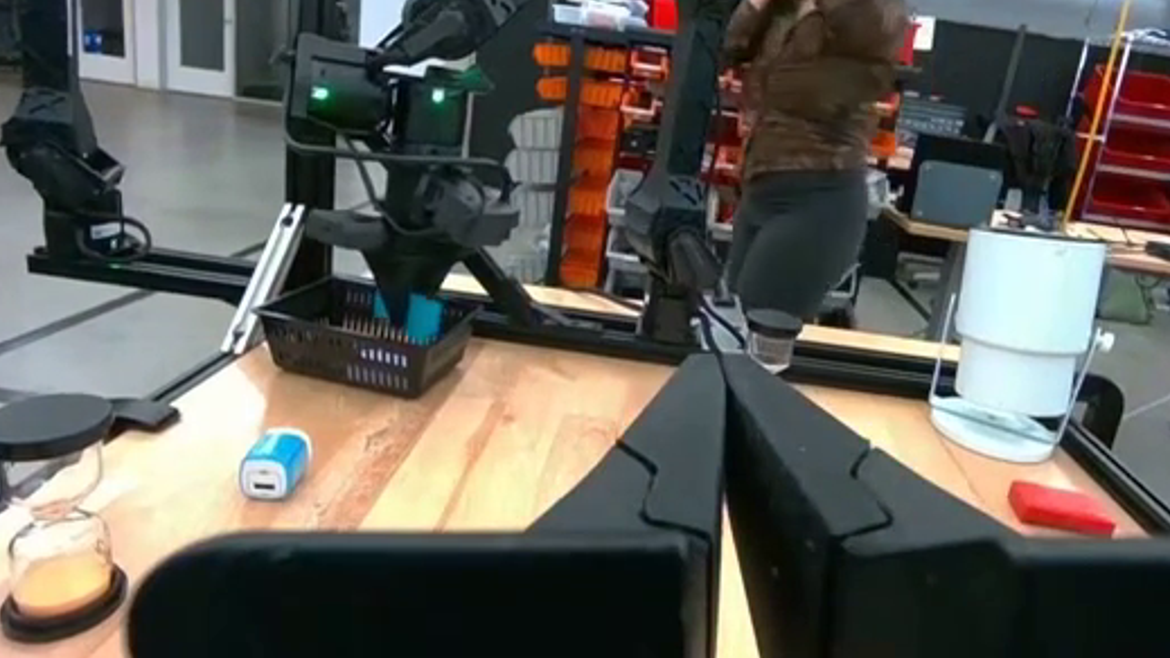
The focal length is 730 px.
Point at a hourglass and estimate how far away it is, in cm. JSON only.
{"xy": [43, 433], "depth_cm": 30.7}
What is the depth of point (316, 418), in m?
0.537
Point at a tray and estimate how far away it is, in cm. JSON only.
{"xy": [339, 345], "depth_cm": 58.0}
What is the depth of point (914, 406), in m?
0.701
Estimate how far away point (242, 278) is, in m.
0.744
